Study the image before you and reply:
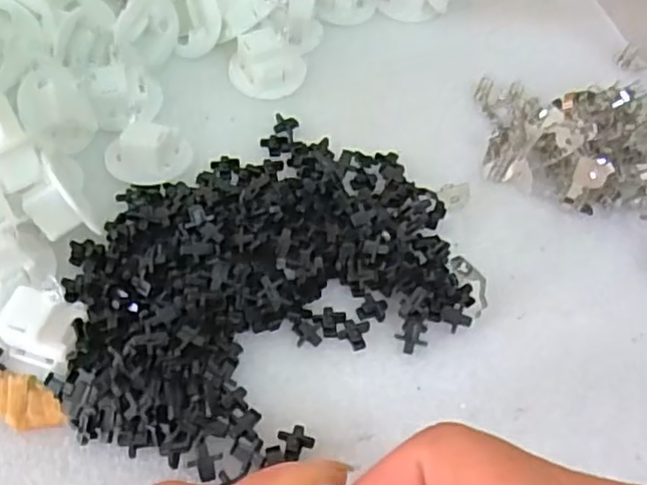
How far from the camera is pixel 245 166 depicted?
267 millimetres

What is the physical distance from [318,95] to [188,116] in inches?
2.20

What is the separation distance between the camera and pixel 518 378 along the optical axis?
228mm

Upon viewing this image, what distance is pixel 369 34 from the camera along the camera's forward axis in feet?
1.056

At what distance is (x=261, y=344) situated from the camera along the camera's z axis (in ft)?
0.738

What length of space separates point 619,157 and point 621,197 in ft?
0.057

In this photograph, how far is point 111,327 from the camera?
0.216 metres

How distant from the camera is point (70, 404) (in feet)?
0.676

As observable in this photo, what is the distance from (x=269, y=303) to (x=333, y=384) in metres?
0.034

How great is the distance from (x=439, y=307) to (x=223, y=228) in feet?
0.259

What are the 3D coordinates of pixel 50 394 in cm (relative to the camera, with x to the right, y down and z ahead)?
(-8.3, 4.6, 20.7)

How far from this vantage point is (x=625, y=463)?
0.220 m

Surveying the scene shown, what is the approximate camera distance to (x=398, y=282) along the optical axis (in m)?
0.234

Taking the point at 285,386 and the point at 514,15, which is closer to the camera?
the point at 285,386

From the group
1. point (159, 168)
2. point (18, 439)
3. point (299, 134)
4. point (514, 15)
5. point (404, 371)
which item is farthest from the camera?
point (514, 15)

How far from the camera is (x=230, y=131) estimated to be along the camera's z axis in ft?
0.911

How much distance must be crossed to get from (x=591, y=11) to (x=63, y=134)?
0.251 meters

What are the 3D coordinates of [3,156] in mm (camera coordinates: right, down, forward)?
(-104, -28, 221)

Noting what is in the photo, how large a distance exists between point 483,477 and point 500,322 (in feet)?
0.361

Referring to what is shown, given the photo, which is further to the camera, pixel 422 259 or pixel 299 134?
pixel 299 134

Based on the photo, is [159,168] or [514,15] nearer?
[159,168]

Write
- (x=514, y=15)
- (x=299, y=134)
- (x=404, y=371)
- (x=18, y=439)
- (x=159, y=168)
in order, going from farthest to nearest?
(x=514, y=15)
(x=299, y=134)
(x=159, y=168)
(x=404, y=371)
(x=18, y=439)

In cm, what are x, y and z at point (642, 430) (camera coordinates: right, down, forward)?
(10.0, 5.9, 22.2)
